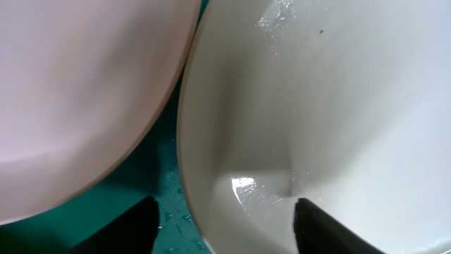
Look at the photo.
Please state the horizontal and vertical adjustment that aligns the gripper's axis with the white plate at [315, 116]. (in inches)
1.5 in right; 1.4 in up
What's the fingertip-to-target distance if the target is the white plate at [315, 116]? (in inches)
2.1 in
